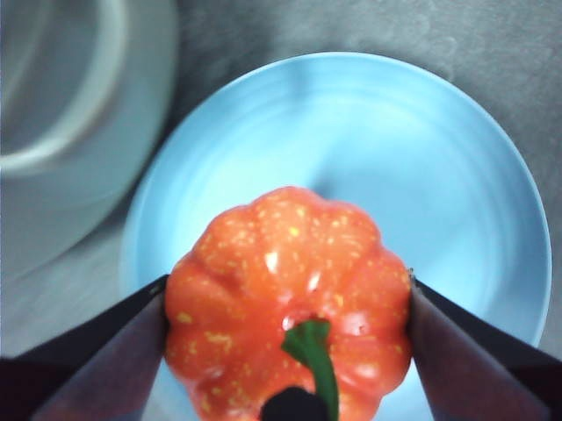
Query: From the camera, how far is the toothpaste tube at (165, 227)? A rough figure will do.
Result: Not found
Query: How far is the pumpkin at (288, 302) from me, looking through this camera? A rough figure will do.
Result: 10 centimetres
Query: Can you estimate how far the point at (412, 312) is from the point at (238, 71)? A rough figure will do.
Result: 17 centimetres
